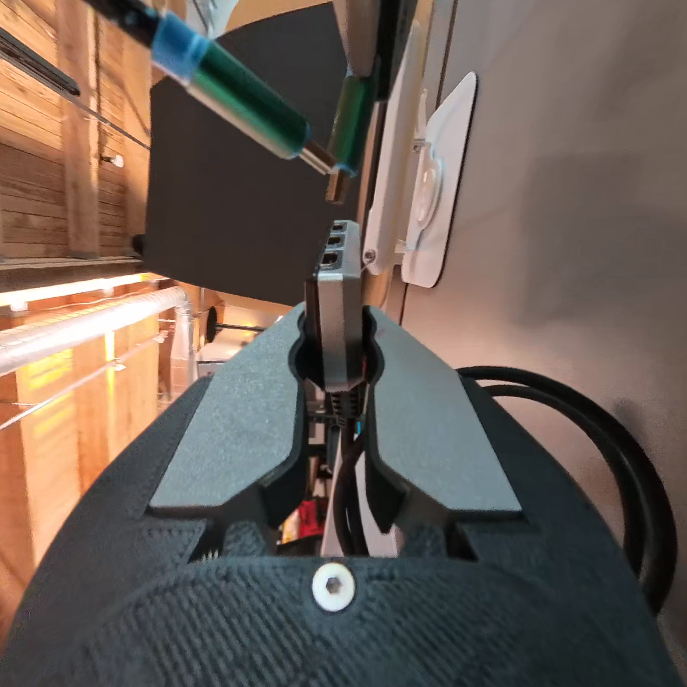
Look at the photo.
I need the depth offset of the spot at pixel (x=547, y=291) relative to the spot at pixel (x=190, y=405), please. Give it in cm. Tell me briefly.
The spot at pixel (x=547, y=291) sits 13.8 cm further back.
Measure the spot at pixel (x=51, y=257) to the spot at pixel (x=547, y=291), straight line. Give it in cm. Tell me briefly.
~455.7 cm
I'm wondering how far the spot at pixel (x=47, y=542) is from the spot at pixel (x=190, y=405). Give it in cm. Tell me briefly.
~532.3 cm
